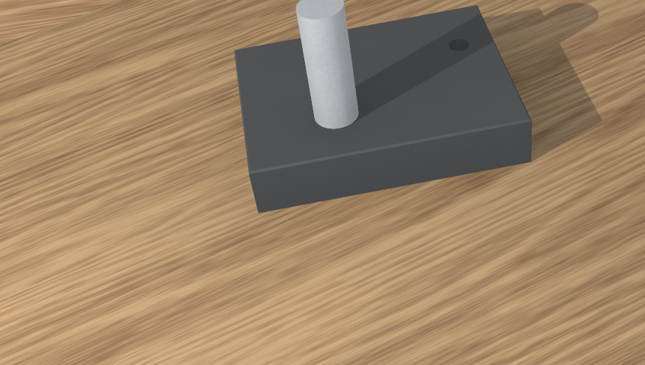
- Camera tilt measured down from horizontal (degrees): 42°
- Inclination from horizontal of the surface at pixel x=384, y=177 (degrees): 90°
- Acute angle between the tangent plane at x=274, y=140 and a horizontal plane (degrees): 0°
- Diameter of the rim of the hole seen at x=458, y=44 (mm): 6 mm
